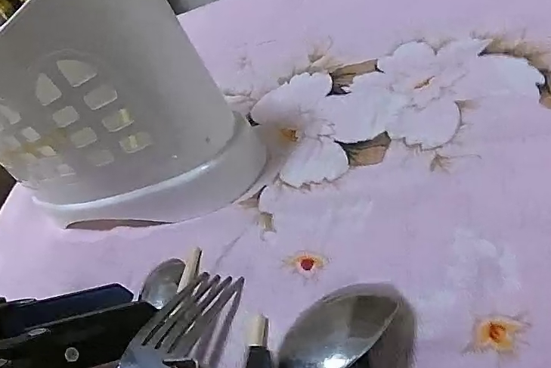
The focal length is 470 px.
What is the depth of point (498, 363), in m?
0.112
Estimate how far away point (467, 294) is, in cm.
13.0
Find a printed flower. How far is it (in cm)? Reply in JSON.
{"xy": [307, 122], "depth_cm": 23.2}
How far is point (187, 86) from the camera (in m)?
0.187
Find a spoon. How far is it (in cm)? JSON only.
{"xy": [345, 324], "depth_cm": 12.6}
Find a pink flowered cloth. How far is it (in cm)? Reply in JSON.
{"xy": [479, 139], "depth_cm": 17.2}
